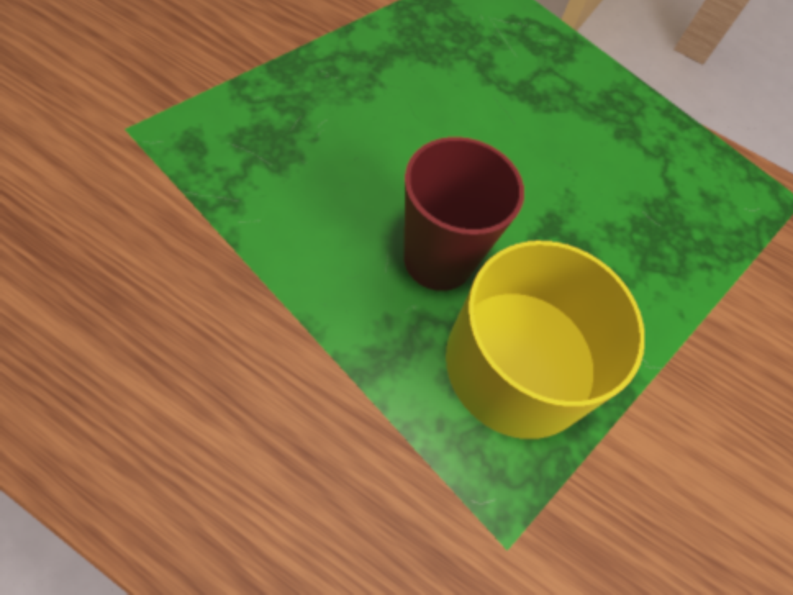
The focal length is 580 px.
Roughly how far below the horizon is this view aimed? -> 62 deg.
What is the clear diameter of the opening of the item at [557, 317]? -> 96 millimetres.
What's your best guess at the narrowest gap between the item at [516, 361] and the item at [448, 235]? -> 8 millimetres.
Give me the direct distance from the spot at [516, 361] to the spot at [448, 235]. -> 104 millimetres.
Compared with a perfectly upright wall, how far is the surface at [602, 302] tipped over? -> 0 deg.
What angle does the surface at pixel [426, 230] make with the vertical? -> 7 deg.
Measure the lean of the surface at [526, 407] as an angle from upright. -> 0 deg.
